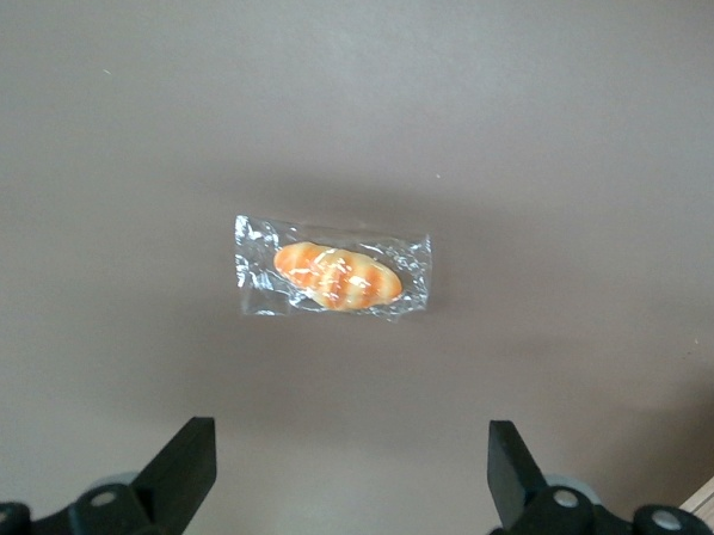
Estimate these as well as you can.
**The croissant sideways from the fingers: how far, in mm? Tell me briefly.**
That's 28mm left.

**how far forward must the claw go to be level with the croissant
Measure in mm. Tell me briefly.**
Roughly 298mm ahead of the tips.

